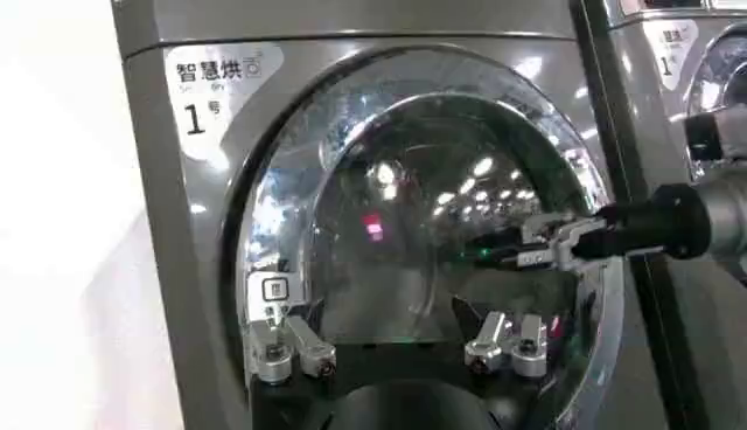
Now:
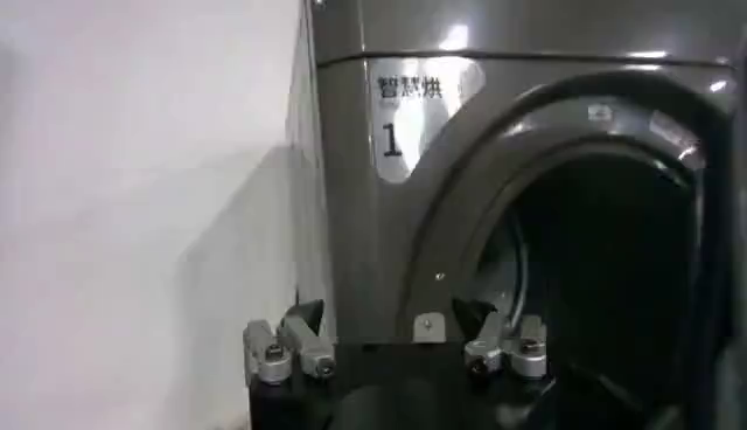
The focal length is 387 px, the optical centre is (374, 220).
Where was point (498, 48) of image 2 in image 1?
[295, 31]
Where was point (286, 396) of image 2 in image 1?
on the gripper
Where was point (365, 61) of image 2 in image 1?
[163, 50]
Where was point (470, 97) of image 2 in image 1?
[270, 76]
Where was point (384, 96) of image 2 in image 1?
[184, 80]
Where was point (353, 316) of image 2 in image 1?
[176, 287]
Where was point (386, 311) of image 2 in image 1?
[204, 277]
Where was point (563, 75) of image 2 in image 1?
[360, 51]
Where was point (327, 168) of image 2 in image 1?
[141, 153]
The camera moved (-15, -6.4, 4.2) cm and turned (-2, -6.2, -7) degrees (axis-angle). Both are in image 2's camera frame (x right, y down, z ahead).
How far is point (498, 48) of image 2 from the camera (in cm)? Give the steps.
In image 1: (295, 31)
Lens distortion: small
With the camera's turn undone = (295, 31) rotated by (2, 6.2, 7) degrees = (361, 11)
Disparity in x = 361 - 498 = -137 px
Pixels from centre = 361 - 374 = -13 px
Depth = (focal length * move right - pixels from centre * move ahead) / disparity = (387 * (-15) - (-13) * 4.2) / (-137) = (-5805 - (-54.6)) / (-137) = -5750.4 / (-137) = 42.0 cm
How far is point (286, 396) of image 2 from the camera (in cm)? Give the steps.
In image 1: it moves with the camera, so can't triangulate
Estimated depth ~ 13.7 cm
